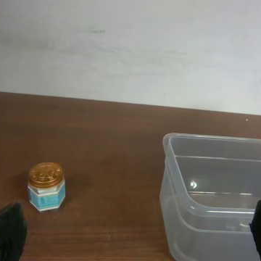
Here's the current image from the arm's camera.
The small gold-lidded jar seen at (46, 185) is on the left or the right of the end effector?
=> left
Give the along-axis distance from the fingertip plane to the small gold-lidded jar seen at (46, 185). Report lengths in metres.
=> 0.147
